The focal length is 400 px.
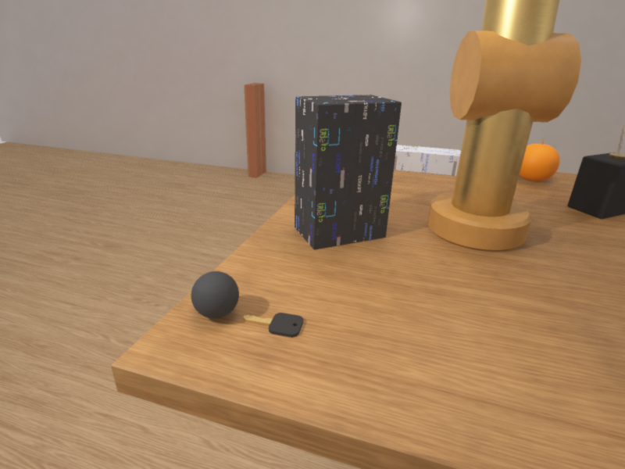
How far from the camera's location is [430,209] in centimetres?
51.3

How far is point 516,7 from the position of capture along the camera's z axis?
39.0 centimetres

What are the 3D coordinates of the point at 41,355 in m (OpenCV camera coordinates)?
(-0.991, 0.442, 1.464)

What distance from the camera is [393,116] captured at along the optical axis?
0.427 meters

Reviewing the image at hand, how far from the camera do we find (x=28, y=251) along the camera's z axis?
7.089ft

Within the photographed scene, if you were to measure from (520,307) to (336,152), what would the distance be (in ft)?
0.761

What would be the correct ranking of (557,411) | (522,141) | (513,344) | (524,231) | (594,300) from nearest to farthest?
1. (557,411)
2. (513,344)
3. (594,300)
4. (522,141)
5. (524,231)

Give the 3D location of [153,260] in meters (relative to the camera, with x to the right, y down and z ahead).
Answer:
(-0.837, 0.138, 2.105)

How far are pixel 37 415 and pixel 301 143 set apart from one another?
1324mm

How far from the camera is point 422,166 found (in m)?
0.745

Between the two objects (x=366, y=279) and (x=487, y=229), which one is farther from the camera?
(x=487, y=229)

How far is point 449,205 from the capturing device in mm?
501

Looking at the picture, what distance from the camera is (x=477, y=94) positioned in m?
0.406

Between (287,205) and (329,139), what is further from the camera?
(287,205)

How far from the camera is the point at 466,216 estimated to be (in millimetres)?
471

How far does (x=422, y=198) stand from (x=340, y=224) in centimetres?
21.9

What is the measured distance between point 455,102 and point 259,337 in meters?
0.345
